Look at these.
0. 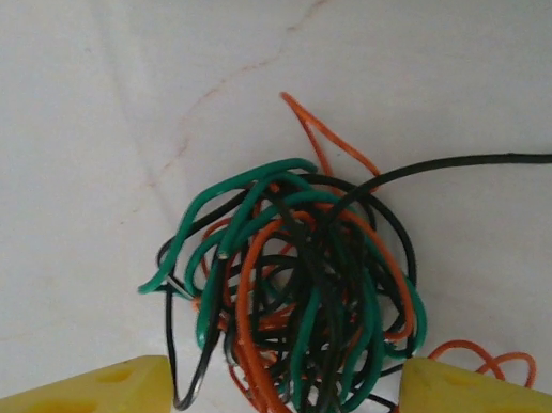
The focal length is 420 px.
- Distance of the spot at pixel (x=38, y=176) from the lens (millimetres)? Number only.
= 165
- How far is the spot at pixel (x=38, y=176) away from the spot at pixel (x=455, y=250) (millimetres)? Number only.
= 154
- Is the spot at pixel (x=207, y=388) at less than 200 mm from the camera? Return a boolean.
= true
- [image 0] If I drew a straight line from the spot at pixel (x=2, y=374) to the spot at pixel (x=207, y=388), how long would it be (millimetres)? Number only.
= 102
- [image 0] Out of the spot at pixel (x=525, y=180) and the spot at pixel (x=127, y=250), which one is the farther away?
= spot at pixel (x=127, y=250)
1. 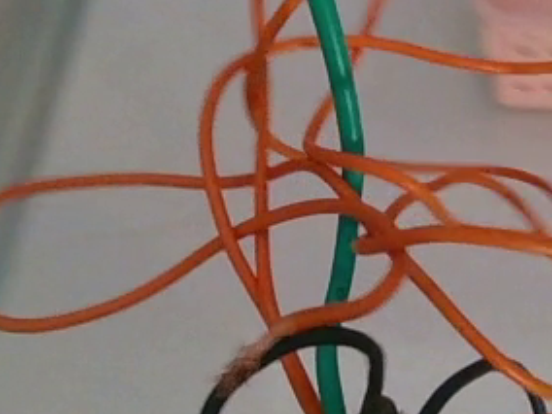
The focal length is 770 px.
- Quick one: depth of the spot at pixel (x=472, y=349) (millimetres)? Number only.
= 339
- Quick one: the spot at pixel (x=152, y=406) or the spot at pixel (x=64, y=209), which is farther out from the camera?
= spot at pixel (x=64, y=209)
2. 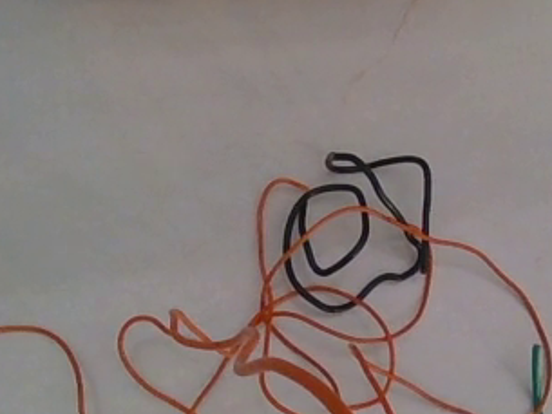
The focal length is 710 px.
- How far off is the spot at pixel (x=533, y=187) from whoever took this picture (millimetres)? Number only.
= 297
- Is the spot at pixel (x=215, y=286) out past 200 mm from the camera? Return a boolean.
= true
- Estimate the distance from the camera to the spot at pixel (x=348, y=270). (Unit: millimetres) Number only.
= 280
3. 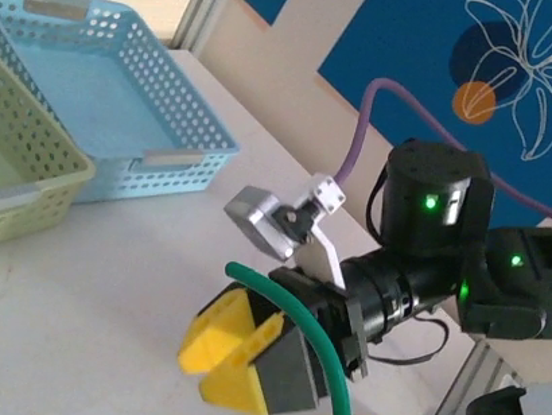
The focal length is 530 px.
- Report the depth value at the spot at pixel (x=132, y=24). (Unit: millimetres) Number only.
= 780
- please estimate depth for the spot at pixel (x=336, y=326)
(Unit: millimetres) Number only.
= 313
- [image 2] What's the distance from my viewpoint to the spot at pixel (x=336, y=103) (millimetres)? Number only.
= 304
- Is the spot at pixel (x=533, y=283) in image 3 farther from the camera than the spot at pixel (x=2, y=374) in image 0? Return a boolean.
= true
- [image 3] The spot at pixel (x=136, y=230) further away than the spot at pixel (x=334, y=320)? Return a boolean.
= true
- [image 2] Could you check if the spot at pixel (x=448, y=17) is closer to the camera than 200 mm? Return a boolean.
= false
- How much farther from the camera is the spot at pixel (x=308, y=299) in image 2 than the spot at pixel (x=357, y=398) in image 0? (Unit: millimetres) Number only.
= 164
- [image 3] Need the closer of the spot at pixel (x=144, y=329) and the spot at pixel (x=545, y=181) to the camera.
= spot at pixel (x=144, y=329)
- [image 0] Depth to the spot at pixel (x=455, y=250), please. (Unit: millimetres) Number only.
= 126
